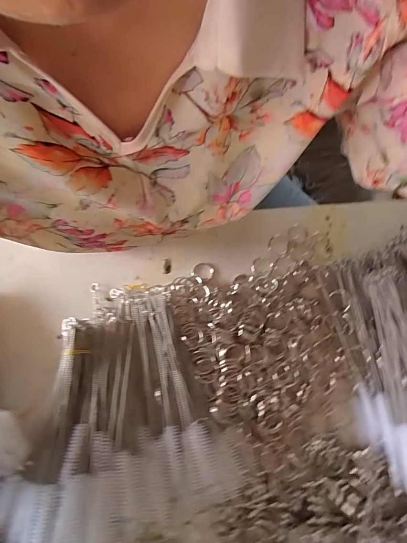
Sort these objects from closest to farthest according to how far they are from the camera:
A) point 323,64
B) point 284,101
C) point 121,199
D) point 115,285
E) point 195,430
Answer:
point 323,64, point 284,101, point 121,199, point 195,430, point 115,285

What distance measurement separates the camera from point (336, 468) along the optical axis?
31.6cm

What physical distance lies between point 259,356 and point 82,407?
187 millimetres

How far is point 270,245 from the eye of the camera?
39.7 centimetres

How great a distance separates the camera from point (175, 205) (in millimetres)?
265

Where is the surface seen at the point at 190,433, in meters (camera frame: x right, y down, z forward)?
(-0.012, 0.156, 0.312)

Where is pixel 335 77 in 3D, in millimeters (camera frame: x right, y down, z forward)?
(74, -109, 181)

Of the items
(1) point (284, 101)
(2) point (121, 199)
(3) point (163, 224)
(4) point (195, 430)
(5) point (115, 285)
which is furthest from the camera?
(5) point (115, 285)

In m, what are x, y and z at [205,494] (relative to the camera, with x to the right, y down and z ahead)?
(0.002, 0.206, 0.298)

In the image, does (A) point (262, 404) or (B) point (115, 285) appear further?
(B) point (115, 285)

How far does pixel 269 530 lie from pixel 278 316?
199mm

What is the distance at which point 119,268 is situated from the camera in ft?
1.263

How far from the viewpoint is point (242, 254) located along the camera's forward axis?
39.5cm

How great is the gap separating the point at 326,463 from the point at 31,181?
1.181 ft

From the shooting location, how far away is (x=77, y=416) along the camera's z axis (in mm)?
313

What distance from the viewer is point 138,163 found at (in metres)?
0.231

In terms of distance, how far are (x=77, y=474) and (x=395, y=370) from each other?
0.315 meters

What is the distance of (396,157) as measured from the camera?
0.219 m

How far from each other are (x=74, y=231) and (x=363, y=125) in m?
0.236

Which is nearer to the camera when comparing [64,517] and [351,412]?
[64,517]

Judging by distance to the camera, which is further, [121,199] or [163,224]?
[163,224]

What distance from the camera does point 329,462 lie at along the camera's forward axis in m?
0.319

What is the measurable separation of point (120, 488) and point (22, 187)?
26.3cm
